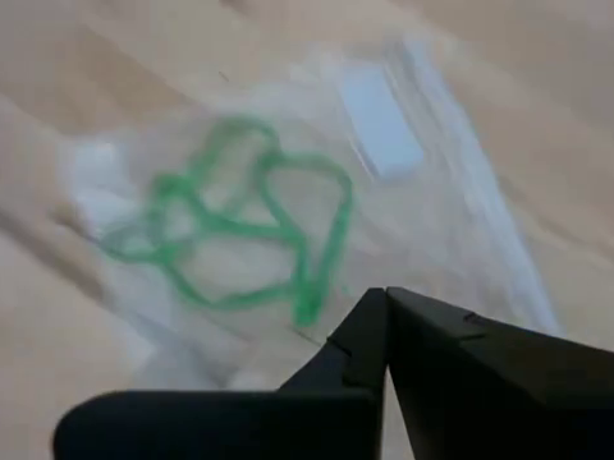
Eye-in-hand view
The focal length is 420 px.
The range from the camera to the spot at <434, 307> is 90 millimetres.
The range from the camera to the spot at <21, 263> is 182 millimetres.
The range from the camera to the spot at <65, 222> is 185 millimetres.
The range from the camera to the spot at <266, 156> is 186 millimetres.
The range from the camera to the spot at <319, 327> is 170 millimetres.
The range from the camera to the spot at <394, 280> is 171 millimetres.
